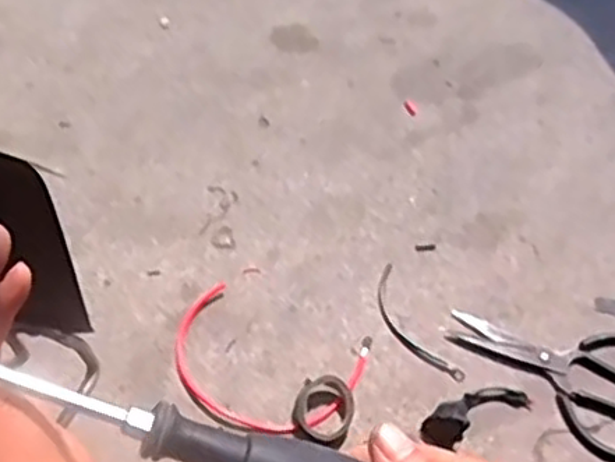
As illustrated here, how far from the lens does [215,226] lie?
897 mm

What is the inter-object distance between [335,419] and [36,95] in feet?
1.72

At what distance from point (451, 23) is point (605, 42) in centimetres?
18.8

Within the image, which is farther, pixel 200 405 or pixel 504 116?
pixel 504 116

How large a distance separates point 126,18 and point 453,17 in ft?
1.37

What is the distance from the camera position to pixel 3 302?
13.39 inches

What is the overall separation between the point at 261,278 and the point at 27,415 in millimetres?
569

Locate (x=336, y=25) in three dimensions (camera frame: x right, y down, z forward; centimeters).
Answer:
(3.6, -25.9, 108.0)

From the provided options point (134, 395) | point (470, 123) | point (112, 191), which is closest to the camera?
point (134, 395)

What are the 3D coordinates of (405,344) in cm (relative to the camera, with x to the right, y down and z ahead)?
(9.5, 11.1, 83.4)

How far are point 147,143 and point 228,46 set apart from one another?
18.4 centimetres

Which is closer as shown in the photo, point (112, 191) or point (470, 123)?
point (112, 191)

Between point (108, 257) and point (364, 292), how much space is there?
0.27 meters

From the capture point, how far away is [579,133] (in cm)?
99.9

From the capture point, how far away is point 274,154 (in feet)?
3.16

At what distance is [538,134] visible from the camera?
99.2 cm

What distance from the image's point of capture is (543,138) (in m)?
0.99

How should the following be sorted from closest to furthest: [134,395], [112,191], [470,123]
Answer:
[134,395] → [112,191] → [470,123]

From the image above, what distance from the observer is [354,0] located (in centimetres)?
110.7

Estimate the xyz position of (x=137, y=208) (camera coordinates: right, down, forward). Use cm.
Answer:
(-18.4, -2.4, 90.2)

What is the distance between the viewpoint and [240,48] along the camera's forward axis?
105.4 cm

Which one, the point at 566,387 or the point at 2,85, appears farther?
the point at 2,85

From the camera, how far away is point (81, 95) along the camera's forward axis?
987mm
